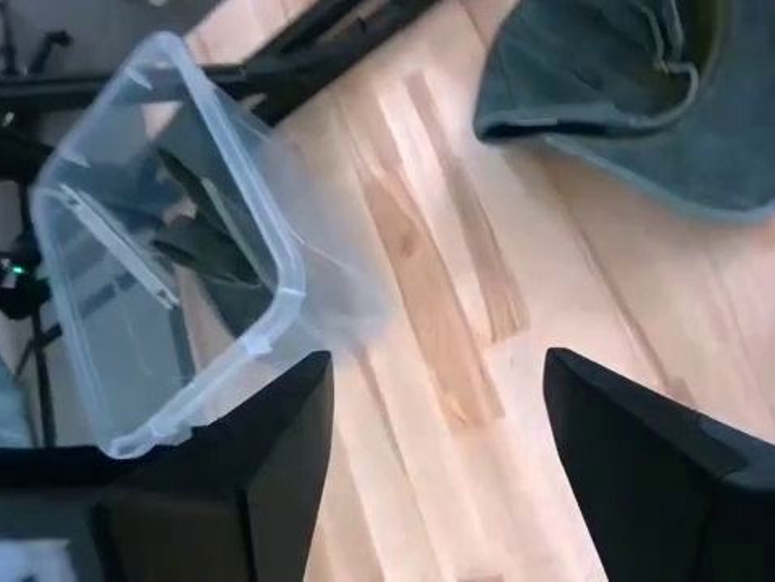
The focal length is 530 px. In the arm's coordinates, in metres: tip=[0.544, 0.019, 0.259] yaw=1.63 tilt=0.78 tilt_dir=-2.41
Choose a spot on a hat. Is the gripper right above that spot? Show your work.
Hat: pixel (701, 97)
Going straight down, the gripper lands at: (637, 399)
Offset right in the picture ≈ 0.057 m
Offset up in the picture ≈ 0.179 m
Picture right, in the arm's axes = (cos(yaw), sin(yaw)) = (cos(1.63), sin(1.63)) = (-0.059, 0.998)
Picture up, in the arm's axes = (-sin(yaw), cos(yaw)) = (-0.998, -0.059)
Move = offset right * picture right + offset up * picture up = 0.057 * (-0.059, 0.998) + 0.179 * (-0.998, -0.059) = (-0.182, 0.046) m
Target = tip + move = (0.544, 0.019) + (-0.182, 0.046) = (0.362, 0.065) m
Length of the move = sqrt((-0.182)^2 + 0.046^2) = 0.188 m
Lined up (within 0.02 m)? 0.188 >= 0.02, so no
